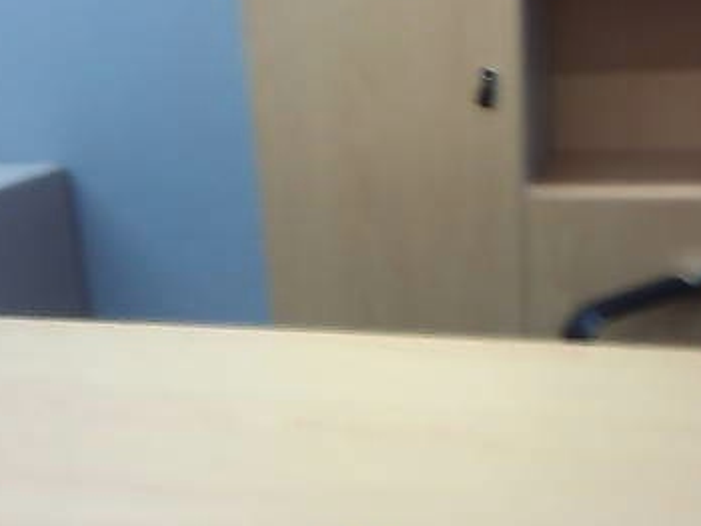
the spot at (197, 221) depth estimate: 237.9 cm
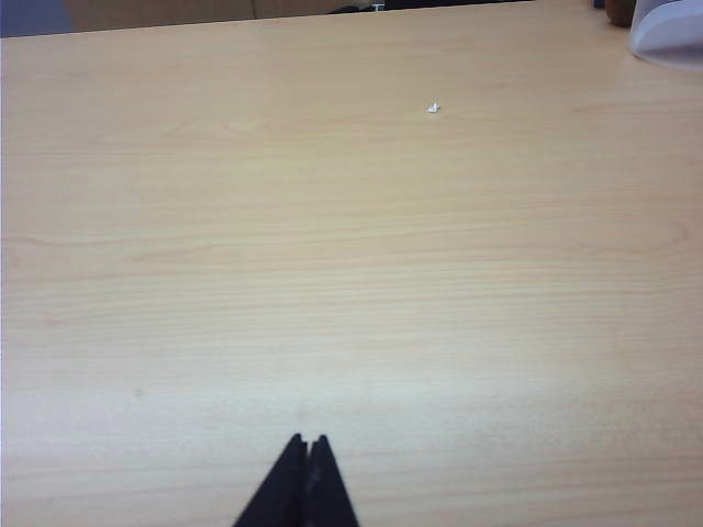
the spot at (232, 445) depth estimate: 22.1 cm
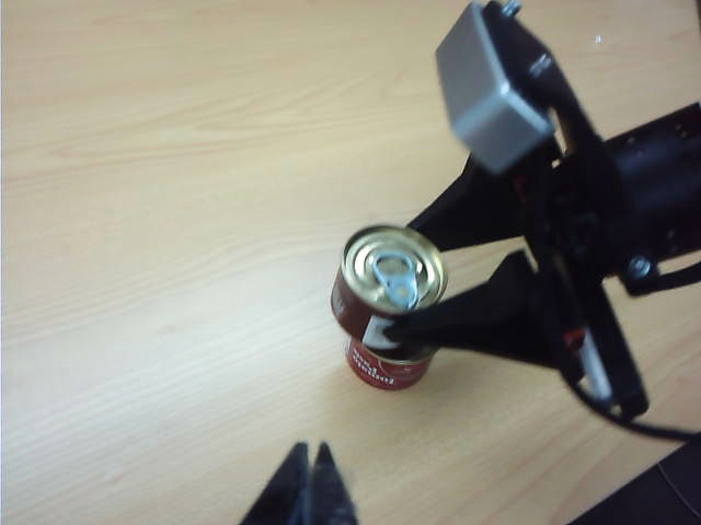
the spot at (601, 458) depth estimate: 28.5 cm
